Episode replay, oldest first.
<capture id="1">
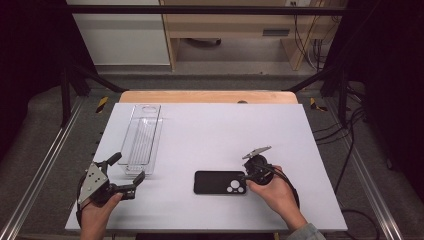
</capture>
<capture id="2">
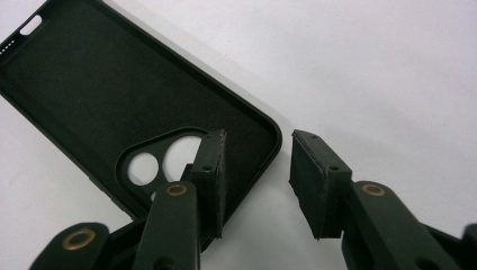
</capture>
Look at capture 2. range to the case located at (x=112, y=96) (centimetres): 14.0
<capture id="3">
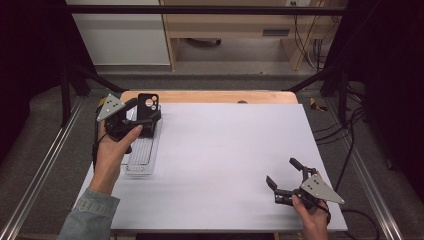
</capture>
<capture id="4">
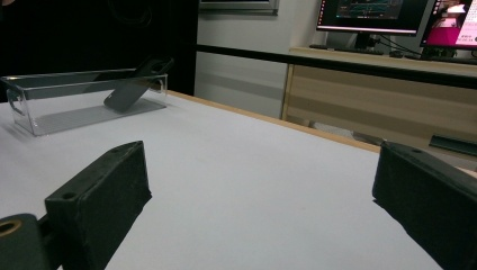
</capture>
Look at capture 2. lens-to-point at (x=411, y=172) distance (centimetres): 12.4
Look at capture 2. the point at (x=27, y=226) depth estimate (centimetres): 12.8
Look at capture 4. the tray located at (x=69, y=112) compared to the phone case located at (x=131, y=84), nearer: tray
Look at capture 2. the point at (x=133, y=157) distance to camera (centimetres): 13.3
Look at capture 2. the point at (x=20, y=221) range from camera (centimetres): 12.9
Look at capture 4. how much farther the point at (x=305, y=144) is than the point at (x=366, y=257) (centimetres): 21.8
